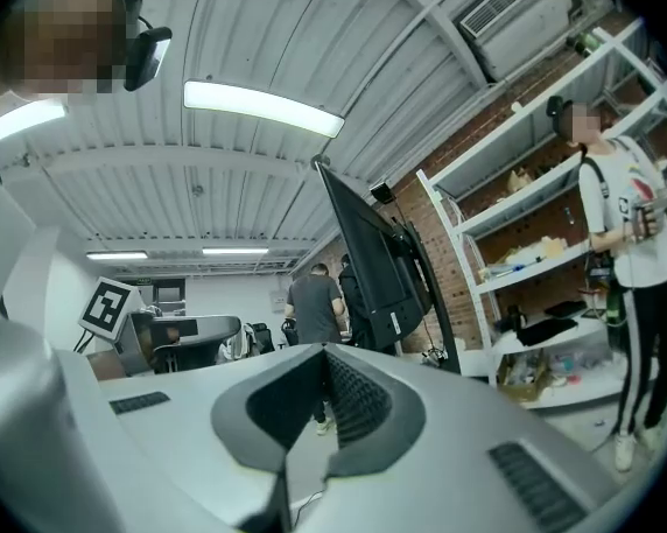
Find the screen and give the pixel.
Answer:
(370, 261)

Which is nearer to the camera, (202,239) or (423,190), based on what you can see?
(423,190)

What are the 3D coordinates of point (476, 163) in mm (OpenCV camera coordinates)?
(1087, -758, 1008)

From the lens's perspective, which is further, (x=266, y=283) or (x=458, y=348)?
(x=266, y=283)

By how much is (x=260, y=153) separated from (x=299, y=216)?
1.498 meters

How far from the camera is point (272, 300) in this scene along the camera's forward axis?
190.13 inches

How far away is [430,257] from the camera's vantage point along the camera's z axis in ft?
6.115

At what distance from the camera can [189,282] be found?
12.706ft

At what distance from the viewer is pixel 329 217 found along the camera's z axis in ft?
11.003

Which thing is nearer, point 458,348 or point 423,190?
point 458,348

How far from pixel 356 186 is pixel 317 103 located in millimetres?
1263

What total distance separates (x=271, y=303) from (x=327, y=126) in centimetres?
458.4

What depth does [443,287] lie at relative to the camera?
5.764ft

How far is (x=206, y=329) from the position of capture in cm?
17.1

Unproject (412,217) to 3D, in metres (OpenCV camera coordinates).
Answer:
(0.967, -0.593, 2.022)

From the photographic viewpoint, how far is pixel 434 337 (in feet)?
6.027

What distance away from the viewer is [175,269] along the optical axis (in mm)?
3485

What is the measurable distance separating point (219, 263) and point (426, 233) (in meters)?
4.230
